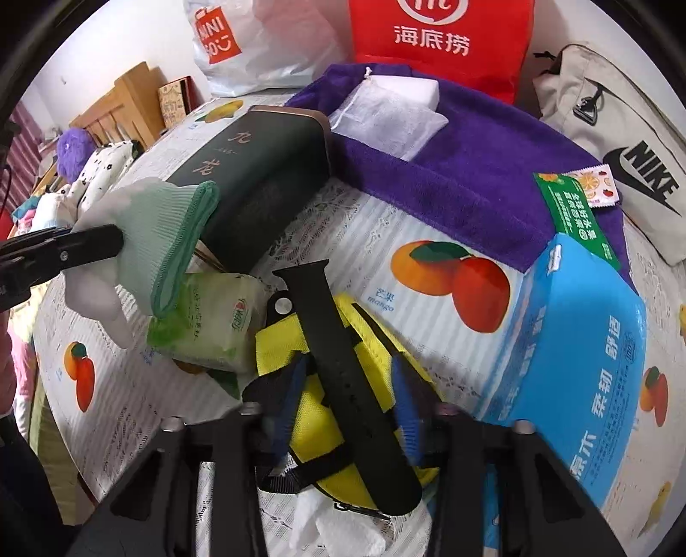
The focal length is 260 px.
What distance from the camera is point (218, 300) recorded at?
5.34 inches

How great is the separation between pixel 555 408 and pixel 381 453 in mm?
74

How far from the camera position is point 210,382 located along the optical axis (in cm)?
14.0

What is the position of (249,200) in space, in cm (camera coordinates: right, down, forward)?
(-5.6, -5.1, 13.6)

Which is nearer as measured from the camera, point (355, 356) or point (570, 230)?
point (355, 356)

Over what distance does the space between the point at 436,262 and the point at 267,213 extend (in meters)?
0.11

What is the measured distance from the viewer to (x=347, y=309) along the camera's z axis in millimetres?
139

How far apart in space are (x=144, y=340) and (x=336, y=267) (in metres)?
0.16

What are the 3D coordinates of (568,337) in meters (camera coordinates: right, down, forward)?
(0.095, 0.020, 0.083)

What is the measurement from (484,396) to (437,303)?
2.46 inches

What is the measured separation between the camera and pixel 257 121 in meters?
0.15

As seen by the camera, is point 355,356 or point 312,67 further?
point 312,67

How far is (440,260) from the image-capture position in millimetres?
167

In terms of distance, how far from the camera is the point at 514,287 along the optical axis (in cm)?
15.5

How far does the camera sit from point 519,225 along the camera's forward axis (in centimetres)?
13.3

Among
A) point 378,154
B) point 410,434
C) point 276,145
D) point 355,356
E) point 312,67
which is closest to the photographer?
point 410,434

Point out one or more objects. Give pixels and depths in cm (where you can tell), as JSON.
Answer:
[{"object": "yellow pouch", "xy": [317, 420], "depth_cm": 10.6}, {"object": "black watch strap", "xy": [347, 377], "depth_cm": 11.0}, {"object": "blue tissue pack", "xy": [570, 364]}, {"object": "green wipes pack", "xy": [215, 321], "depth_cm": 13.1}]

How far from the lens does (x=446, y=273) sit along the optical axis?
163 millimetres
